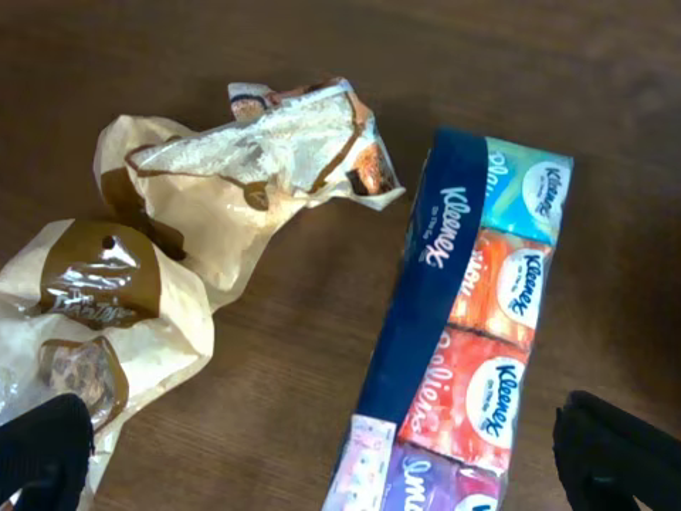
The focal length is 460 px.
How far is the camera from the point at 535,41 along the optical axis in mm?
348

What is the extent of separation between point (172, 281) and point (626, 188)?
0.942 feet

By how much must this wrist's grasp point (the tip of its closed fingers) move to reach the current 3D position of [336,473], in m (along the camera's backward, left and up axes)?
(-0.096, 0.000, -0.057)

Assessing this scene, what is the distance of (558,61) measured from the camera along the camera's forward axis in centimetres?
34.1

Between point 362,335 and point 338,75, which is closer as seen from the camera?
point 362,335

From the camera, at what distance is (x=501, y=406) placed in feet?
0.63

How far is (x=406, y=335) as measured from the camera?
0.672 ft

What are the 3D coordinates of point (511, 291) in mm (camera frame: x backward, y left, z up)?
(-209, -77, -16)

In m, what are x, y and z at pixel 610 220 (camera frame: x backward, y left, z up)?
(-0.294, -0.173, 0.022)

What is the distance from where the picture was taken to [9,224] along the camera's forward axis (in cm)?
28.8

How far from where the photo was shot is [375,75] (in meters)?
0.34

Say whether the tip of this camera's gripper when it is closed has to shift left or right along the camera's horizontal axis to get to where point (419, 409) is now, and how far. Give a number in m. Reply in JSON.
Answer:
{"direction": "right", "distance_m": 0.034}

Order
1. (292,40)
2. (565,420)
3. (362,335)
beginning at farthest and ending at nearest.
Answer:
(292,40), (362,335), (565,420)

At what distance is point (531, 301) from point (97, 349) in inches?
7.77

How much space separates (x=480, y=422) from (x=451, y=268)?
6.7 cm

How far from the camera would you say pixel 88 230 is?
0.24m

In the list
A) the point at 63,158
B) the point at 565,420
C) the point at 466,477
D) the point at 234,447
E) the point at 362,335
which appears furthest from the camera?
the point at 63,158

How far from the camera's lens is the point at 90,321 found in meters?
0.22

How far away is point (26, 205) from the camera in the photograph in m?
0.29

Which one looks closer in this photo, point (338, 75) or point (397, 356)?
point (397, 356)

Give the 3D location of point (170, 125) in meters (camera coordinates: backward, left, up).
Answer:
(-0.278, 0.103, 0.079)

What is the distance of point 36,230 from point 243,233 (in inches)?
5.39

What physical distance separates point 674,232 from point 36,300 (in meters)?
0.38

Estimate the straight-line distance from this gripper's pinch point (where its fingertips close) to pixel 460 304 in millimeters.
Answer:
125

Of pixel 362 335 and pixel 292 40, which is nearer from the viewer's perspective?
pixel 362 335

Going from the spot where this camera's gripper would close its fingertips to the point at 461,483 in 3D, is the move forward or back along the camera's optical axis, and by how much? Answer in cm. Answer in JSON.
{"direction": "forward", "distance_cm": 8.8}

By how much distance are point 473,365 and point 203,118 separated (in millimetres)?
242
